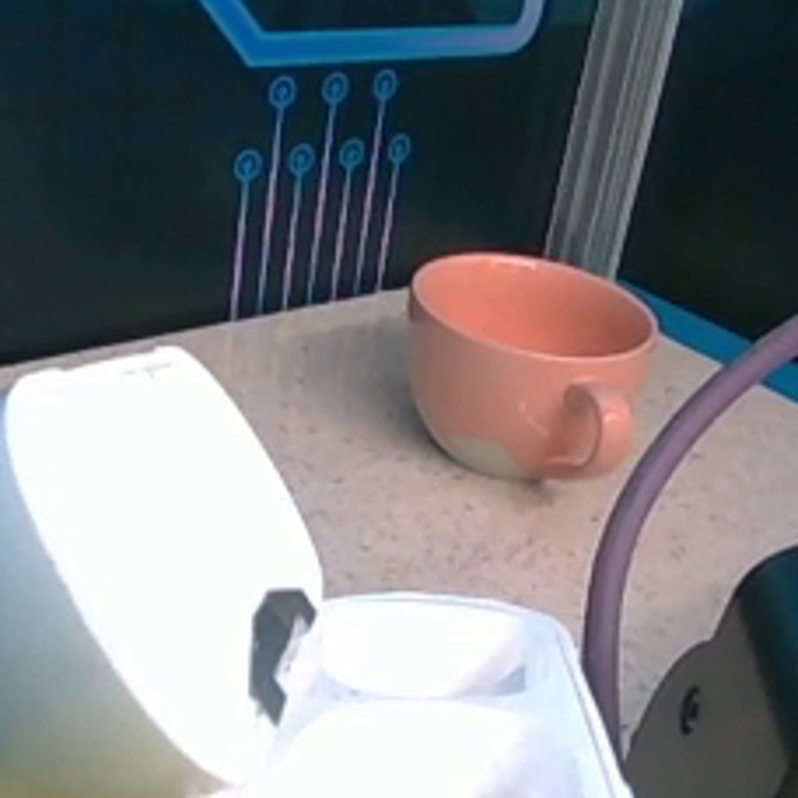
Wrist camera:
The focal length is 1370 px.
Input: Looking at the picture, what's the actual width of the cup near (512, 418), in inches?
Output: Approx. 4.2 in
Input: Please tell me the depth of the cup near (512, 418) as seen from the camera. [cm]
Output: Approx. 60.6 cm
